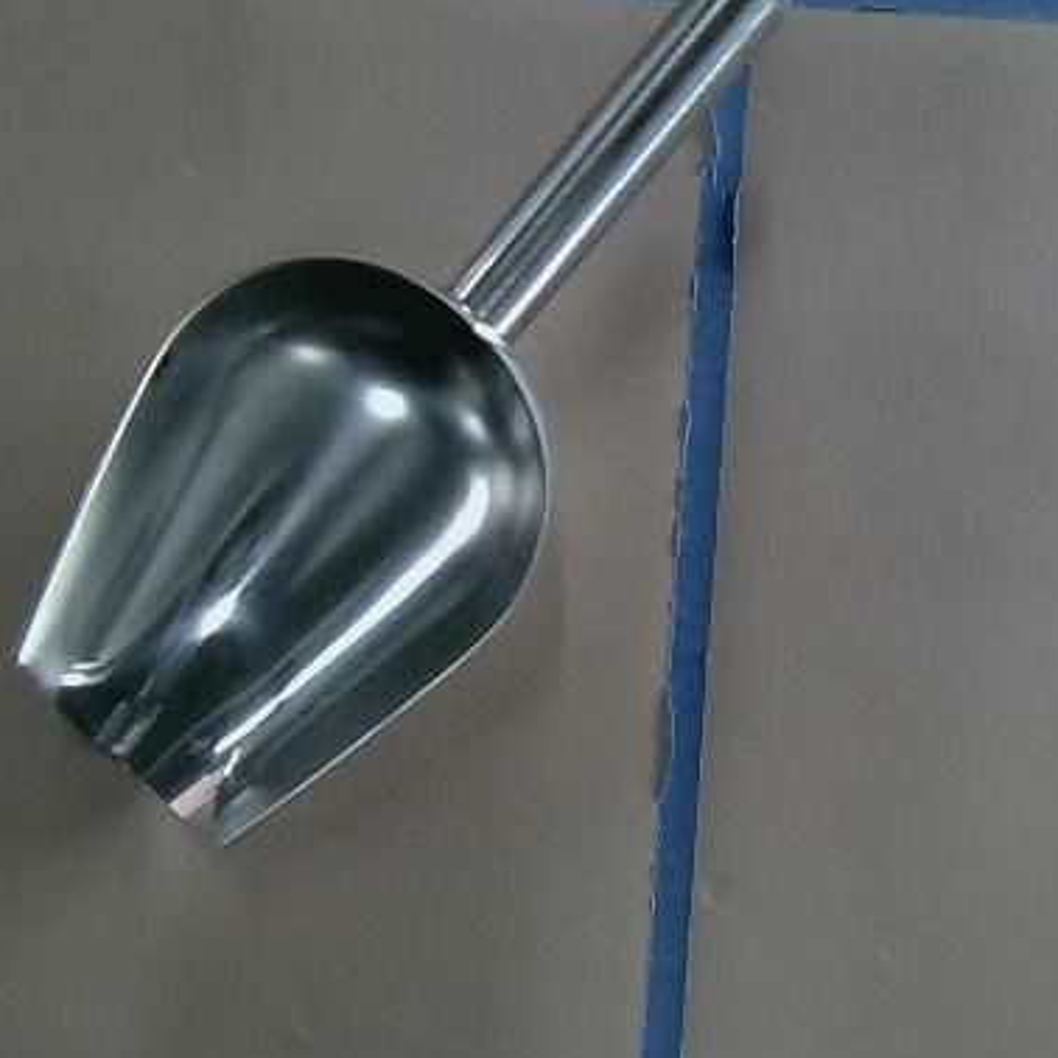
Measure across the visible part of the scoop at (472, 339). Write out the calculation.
Real size ≈ 21.3 cm
Endpoints: (81, 731), (721, 91)
Size in pixels = sqrt((721 - 81)^2 + (731 - 91)^2) = 905 px
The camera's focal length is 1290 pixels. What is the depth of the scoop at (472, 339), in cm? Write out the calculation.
Depth = focal length * real size / size in pixels = 1290 * 21.3 / 905 = 30.4 cm
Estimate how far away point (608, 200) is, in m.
0.282
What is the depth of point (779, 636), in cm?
33.1
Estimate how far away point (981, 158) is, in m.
0.325
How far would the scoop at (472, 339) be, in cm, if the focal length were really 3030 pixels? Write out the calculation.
Depth = focal length * real size / size in pixels = 3030 * 21.3 / 905 = 71.3 cm
